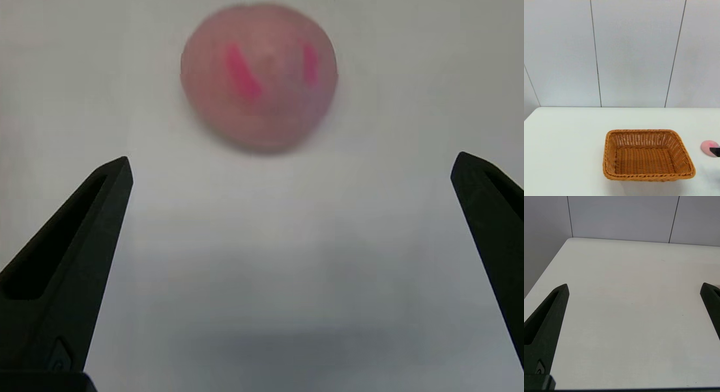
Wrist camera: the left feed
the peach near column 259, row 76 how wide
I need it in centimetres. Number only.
6.7
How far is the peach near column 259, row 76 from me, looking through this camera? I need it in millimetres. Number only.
157
